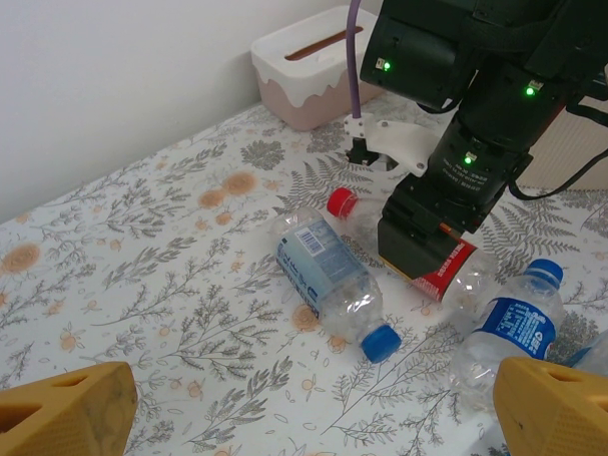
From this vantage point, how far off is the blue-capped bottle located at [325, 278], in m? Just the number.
0.349

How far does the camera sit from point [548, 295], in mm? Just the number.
335

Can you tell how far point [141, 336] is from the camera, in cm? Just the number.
38.3

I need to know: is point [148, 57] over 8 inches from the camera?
yes

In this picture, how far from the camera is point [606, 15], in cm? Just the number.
18.3

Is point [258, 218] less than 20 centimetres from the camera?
no

